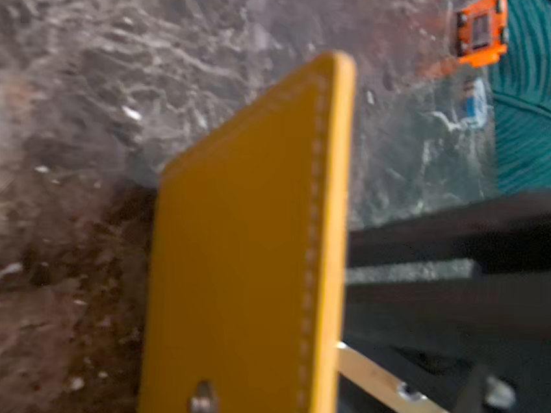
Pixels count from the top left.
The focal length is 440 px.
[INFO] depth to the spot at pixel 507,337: 4 inches
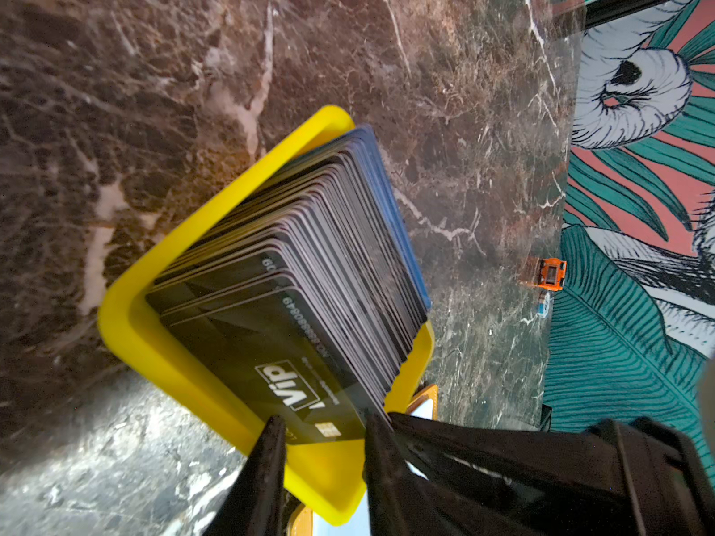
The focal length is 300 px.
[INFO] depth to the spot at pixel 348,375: 4 inches
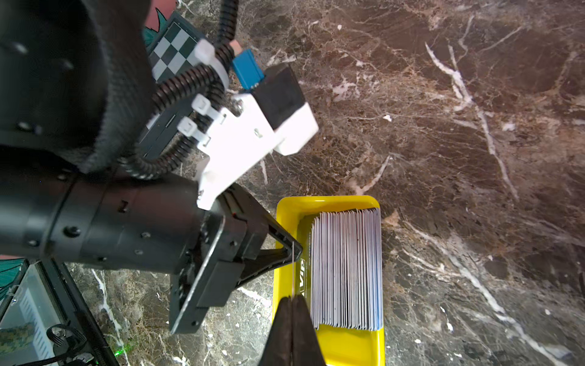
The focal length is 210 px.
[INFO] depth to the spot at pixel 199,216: 5 inches
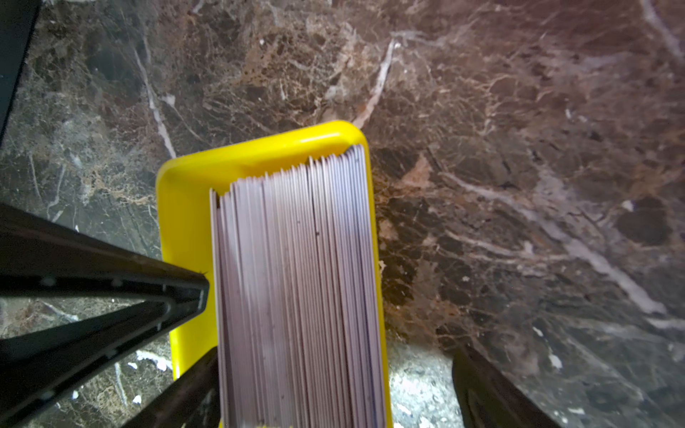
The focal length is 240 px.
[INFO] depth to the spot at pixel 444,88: 4 inches
